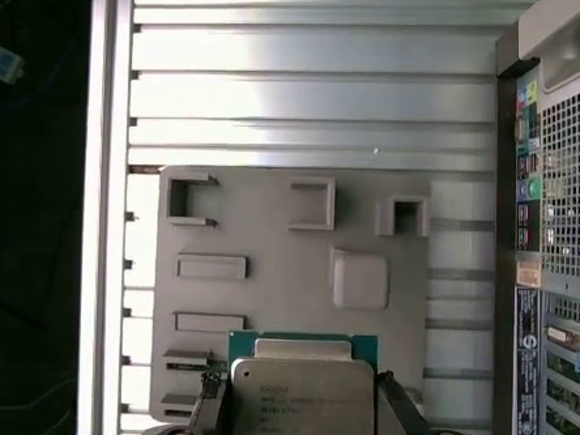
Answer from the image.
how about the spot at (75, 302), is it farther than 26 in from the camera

yes

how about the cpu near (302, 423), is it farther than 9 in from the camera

no

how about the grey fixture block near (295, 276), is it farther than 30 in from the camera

no

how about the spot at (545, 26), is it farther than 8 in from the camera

yes

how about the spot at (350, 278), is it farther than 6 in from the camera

yes

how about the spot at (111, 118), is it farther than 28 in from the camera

no

